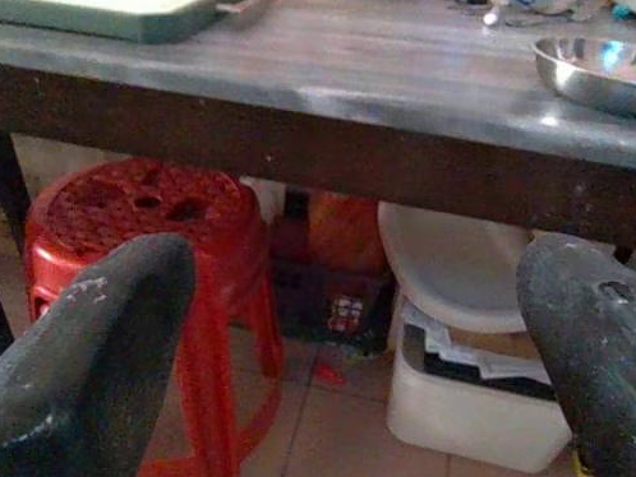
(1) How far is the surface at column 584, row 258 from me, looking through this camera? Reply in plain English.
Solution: Around 3.3 inches.
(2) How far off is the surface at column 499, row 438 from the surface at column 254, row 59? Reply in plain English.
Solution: It's about 30.0 inches.
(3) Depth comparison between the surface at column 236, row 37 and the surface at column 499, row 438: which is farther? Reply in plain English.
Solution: The surface at column 499, row 438.
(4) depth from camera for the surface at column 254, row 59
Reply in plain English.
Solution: It's 15.4 inches away.
